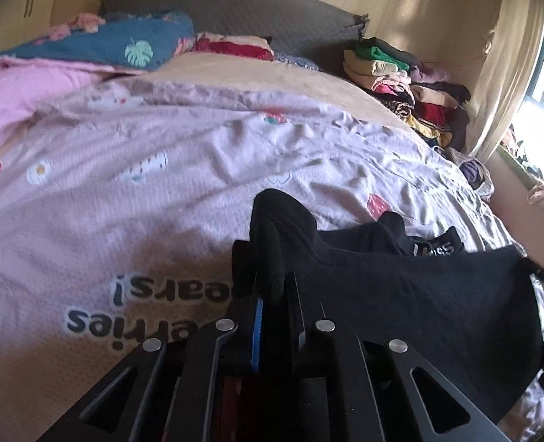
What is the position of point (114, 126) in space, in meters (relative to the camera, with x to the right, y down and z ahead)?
(-0.222, -0.134, 0.258)

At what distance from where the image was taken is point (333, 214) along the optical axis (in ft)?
0.794

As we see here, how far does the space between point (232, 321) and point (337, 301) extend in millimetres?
95

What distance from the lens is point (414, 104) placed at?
4.147 ft

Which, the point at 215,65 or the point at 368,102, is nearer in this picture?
the point at 215,65

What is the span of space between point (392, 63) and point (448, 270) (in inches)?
61.99

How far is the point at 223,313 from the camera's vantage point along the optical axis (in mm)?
144

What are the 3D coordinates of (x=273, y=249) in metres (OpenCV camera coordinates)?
(0.001, 0.016, 0.134)

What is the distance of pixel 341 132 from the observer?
1.418 ft

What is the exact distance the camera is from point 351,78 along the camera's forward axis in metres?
1.420

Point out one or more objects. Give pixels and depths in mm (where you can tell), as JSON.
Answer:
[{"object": "black garment", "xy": [407, 297], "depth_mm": 162}, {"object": "blue pillow", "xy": [122, 50], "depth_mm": 447}, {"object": "pink blanket", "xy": [26, 88]}, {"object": "lilac bedspread", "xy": [122, 210], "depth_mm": 170}]

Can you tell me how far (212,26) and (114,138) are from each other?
1.599 m

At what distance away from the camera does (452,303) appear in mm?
165

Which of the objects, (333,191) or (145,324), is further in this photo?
(333,191)

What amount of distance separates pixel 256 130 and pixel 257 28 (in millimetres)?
1561

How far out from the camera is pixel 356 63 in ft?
4.339

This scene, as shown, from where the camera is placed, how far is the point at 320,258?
168 millimetres

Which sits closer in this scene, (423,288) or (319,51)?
(423,288)
